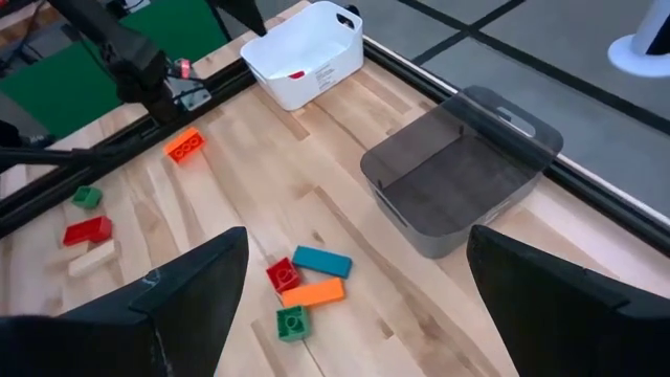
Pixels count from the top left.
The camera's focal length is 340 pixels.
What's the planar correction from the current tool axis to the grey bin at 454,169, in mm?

The in-plane displacement from the gripper axis to the grey bin at 454,169 amounts to 154 mm to the right and 84 mm down.

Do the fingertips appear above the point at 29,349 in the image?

Yes.

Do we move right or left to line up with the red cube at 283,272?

I'd say left.

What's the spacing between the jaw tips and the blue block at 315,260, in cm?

Looks like 32.3 cm.

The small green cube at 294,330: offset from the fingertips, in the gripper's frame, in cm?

In the end effector's own frame, reaching the small green cube at 294,330 takes a move of 5.5 cm to the left, 22.7 cm down and 20.3 cm forward.

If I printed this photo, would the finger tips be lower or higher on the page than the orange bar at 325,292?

The finger tips are higher in the photo.

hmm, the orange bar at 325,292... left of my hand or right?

Left!

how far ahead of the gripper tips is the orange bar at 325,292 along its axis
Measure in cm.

23.2 cm from the fingertips.

